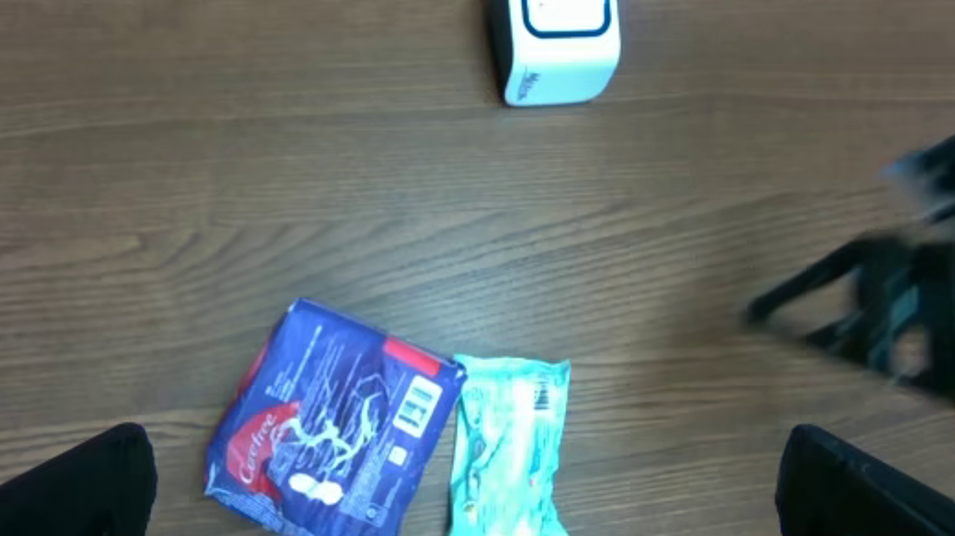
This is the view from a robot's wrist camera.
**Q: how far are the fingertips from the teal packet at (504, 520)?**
31.6 cm

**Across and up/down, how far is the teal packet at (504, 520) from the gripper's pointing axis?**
right by 3.0 cm, then down by 24.9 cm

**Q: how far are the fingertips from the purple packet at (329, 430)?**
26.6 cm

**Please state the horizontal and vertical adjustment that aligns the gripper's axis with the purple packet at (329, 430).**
left by 7.3 cm, then down by 17.2 cm

